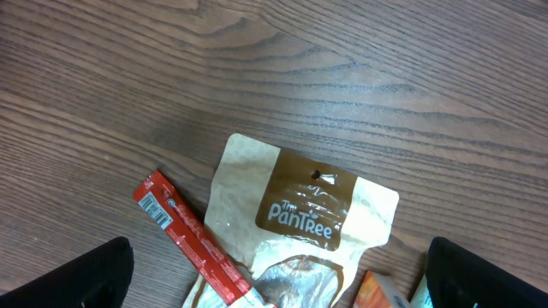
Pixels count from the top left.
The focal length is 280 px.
Give the 3D distance separating the spot at (394,54) and the spot at (265,18). Measure in cm. 10.7 cm
How far does the spot at (461,16) sit from the spot at (65,201)? Measure in cm. 36.5 cm
Tell me how far into the scene the spot at (461,16) sits, measured from the camera. Measure in cm. 22.0 cm
please estimate depth for the spot at (65,201)
Measure in cm. 23.8 cm
Let me know the depth of the spot at (499,230). Measure in cm. 25.1 cm
